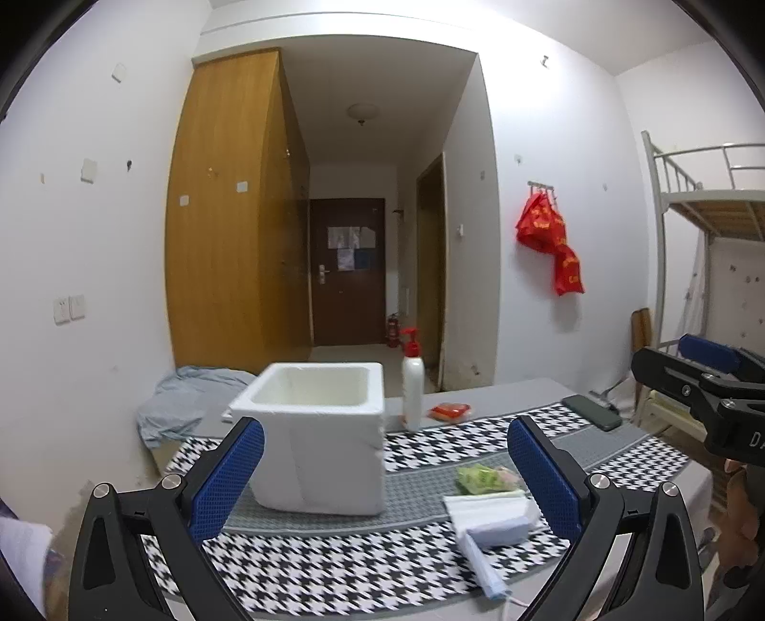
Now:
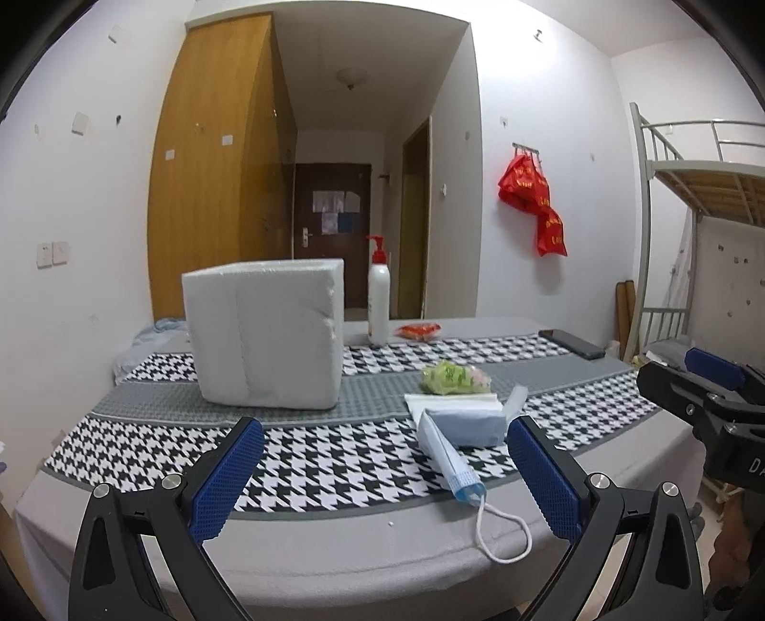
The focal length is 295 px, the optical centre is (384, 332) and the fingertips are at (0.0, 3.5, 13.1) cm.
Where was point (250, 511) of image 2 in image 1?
[328, 614]
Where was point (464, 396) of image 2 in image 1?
[496, 494]
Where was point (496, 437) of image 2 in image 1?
[521, 538]
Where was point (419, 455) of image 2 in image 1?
[459, 557]
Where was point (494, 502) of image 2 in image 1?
[518, 595]
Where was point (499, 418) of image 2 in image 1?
[526, 525]
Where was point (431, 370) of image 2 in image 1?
[467, 473]
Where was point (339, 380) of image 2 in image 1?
[384, 485]
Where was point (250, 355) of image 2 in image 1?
[305, 476]
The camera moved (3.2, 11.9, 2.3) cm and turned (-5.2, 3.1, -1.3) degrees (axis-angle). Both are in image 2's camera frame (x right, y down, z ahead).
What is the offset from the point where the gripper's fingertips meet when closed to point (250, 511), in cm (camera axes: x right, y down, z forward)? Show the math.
Match in image 1: (328, 614)
Lens distortion: significant, but it mostly cancels in the depth
With the camera's turn undone = (328, 614) rotated by (5.2, -3.1, 1.3) degrees = (311, 568)
Disparity in x = 311 - 250 = 61 px
Pixels from centre = 311 - 384 = -73 px
Depth = (focal length * move right - pixels from centre * move ahead) / disparity = (295 * 3.2 - (-73) * 2.3) / 61 = (944 - (-167.9)) / 61 = 1111.9 / 61 = 18.2 cm
Right of the camera ~ -10.5 cm
Down from the camera ~ 14.0 cm
From the fingertips = (right, down, depth) - fingertips = (-10.5, 14.0, 18.2) - (0.0, 3.5, 13.1) = (-10.5, 10.5, 5.1) cm
Between the fingers? no
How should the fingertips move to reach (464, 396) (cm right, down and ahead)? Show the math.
Match in image 1: (496, 494)
Lens distortion: too large to triangulate
Depth by eye ~ 35.3 cm
Right of the camera ~ 10.0 cm
Down from the camera ~ 8.0 cm
From the fingertips = (right, down, depth) - fingertips = (10.0, 8.0, 35.3) - (0.0, 3.5, 13.1) = (10.0, 4.5, 22.2) cm
Between the fingers? no
